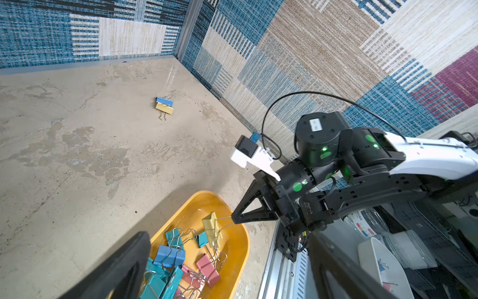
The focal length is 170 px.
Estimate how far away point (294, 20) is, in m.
0.544
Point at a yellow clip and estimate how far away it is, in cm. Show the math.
Location: (209, 220)
Edges: (208, 215), (217, 248)
Apparent size = √((217 - 208)² + (248 - 215)²) = 34 px
Actual size ≈ 7.0 cm
Depth = focal length × actual size / apparent size = 170 × 7.0 / 34 = 35.0 cm
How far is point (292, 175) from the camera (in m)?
0.283
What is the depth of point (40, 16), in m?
0.360
